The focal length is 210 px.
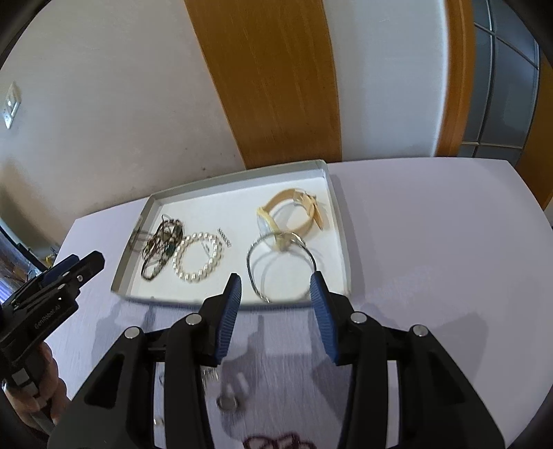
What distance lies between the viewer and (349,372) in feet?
0.492

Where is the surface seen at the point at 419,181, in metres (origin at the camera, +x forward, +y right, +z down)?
(0.263, 0.209, -0.067)

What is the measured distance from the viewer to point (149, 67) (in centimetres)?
20.8

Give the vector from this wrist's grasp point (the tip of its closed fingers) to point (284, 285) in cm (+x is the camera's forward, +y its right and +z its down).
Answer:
(8.6, 0.6, 2.4)

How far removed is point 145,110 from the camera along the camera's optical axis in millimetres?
266

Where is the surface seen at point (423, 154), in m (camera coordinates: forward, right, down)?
(0.322, 0.277, -0.139)

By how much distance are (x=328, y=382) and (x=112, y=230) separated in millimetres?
457

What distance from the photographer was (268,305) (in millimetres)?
192

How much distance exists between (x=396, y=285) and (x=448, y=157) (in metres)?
0.280

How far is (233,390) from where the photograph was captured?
157 mm

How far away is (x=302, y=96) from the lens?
253 mm

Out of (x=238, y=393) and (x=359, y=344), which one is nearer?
(x=359, y=344)

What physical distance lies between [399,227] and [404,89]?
0.706ft

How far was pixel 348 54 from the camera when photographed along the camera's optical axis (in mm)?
205

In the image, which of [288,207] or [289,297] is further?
[288,207]

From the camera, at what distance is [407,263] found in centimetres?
19.9

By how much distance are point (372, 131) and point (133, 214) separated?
18.40 inches

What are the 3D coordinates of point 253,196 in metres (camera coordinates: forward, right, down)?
(0.307, -0.035, -0.045)

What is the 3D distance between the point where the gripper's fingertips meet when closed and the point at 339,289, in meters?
0.096

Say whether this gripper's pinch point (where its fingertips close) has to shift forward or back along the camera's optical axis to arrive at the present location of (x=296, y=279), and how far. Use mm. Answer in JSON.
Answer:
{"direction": "forward", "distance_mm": 88}

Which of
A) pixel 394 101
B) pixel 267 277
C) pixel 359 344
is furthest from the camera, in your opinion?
pixel 394 101

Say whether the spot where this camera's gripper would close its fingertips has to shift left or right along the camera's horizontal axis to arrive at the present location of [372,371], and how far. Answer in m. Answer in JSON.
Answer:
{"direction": "right", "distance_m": 0.028}

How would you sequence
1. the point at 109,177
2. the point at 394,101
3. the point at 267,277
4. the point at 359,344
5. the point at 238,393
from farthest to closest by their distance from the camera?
the point at 109,177 > the point at 394,101 > the point at 267,277 > the point at 238,393 > the point at 359,344

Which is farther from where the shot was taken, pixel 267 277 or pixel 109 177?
pixel 109 177

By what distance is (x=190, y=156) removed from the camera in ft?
1.147

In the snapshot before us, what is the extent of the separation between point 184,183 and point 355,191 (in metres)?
0.322

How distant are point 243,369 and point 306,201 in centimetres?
19.7
